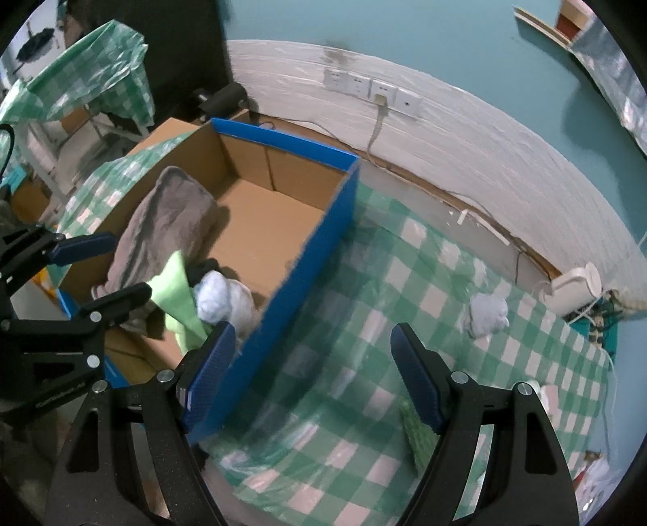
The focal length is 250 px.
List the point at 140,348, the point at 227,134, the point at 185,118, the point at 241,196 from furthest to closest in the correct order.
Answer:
the point at 185,118, the point at 241,196, the point at 227,134, the point at 140,348

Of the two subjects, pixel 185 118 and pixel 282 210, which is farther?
pixel 185 118

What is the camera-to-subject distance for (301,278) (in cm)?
21.7

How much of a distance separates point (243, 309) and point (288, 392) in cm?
9.5

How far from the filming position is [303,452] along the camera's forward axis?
0.20 metres

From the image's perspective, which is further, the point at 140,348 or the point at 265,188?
the point at 265,188

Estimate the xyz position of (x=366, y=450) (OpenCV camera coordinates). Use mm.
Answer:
(57, 201, 207)

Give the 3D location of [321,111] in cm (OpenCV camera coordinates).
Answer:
(3.2, -57.1, 82.4)

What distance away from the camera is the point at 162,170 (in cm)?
25.9

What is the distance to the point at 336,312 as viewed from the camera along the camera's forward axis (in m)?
0.26

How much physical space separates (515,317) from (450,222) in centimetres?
58.6

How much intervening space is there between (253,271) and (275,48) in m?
0.87

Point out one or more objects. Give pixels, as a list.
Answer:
- white kettle (574, 289)

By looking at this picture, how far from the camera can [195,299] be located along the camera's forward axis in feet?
0.75

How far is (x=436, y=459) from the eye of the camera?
41 millimetres

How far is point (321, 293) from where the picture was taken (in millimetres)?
276

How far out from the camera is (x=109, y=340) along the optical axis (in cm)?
19.3

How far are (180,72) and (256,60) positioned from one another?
1.017ft
